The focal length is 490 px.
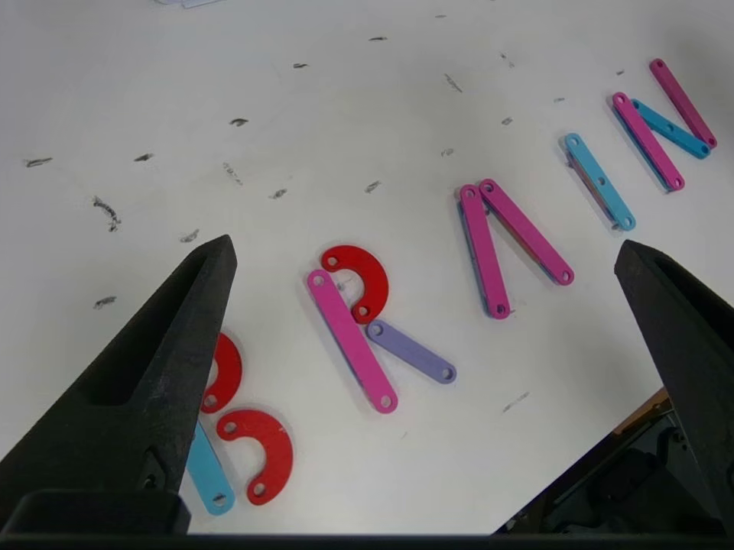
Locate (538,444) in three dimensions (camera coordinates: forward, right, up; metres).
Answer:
(0.430, 0.152, -0.150)

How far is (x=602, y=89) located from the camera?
0.556 metres

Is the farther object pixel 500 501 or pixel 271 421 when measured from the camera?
pixel 500 501

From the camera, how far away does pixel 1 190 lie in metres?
0.389

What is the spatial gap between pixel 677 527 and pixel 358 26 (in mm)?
599

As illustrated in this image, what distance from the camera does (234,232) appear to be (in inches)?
16.46

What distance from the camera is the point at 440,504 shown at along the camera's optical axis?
0.399 m

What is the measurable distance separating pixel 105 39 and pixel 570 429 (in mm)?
545

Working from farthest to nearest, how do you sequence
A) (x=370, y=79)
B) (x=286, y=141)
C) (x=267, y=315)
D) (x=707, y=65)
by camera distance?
(x=707, y=65)
(x=370, y=79)
(x=286, y=141)
(x=267, y=315)

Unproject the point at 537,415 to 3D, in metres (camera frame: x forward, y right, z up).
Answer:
(0.437, 0.153, -0.126)

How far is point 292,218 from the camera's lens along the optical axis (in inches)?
17.03

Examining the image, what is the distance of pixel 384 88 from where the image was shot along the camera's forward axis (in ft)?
1.609

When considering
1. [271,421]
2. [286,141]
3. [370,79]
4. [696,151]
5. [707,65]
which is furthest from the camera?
[707,65]

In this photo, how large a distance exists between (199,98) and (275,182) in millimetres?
103

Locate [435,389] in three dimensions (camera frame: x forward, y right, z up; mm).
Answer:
(422, 59, -99)

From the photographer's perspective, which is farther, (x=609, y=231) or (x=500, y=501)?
(x=609, y=231)

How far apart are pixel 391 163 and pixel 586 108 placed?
0.817ft

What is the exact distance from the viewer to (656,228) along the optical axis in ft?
1.712

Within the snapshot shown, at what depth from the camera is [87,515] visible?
0.063 metres

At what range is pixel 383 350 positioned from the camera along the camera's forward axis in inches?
16.55

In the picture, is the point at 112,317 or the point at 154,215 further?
the point at 154,215

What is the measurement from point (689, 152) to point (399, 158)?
0.360m

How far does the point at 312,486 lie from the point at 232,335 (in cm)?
13.2
